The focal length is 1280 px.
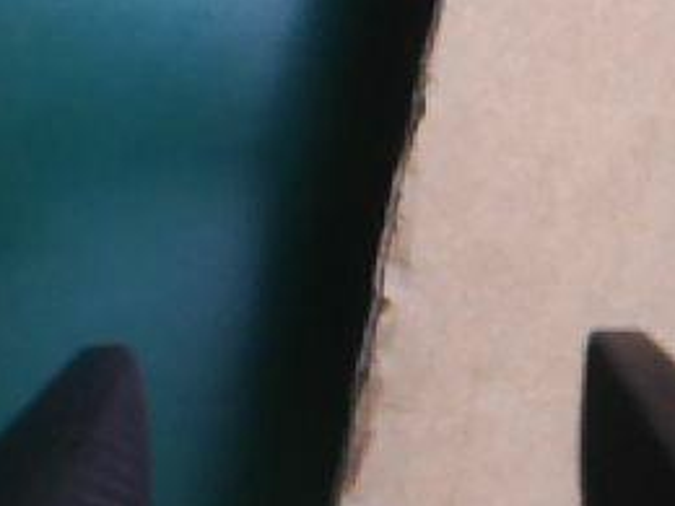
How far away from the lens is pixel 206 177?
16.5 centimetres

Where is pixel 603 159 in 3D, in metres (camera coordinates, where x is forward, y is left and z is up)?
(0.184, -0.038, 0.013)

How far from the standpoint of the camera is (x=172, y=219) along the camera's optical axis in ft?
0.543

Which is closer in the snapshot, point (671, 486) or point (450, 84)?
point (671, 486)

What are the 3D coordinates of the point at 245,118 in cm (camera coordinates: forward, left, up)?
(16.4, 1.2, 1.7)

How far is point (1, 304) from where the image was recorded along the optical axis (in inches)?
6.36

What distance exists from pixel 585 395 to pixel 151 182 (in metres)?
0.067

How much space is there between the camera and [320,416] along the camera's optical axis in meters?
0.183

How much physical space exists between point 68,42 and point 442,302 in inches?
2.47

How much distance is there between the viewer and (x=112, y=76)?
0.156 metres

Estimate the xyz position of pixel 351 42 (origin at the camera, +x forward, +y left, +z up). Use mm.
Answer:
(165, -2, 27)

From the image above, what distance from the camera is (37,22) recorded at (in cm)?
15.1

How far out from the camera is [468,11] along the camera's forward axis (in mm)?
166

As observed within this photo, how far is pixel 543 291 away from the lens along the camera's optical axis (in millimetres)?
188

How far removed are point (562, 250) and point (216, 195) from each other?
0.173 ft

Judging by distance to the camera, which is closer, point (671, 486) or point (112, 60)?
point (671, 486)

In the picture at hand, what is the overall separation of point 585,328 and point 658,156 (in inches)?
1.08

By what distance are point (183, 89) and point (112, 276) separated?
0.026 meters

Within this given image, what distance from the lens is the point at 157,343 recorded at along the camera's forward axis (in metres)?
0.171

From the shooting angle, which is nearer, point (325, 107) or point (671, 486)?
point (671, 486)

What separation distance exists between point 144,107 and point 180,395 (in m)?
0.040
